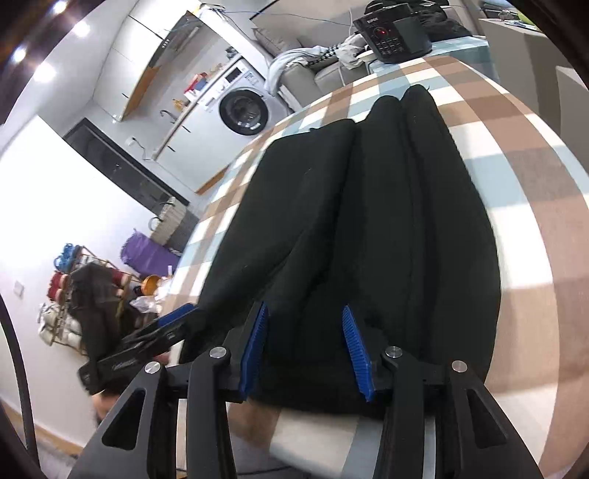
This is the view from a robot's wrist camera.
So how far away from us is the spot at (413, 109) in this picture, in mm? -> 198 mm
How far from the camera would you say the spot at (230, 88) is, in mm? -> 1444 mm
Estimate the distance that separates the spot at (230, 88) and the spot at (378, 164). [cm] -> 194.8 cm
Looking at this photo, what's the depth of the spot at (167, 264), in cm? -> 138.7 cm
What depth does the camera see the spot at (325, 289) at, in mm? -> 154 mm
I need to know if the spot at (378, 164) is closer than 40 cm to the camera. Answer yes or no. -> yes
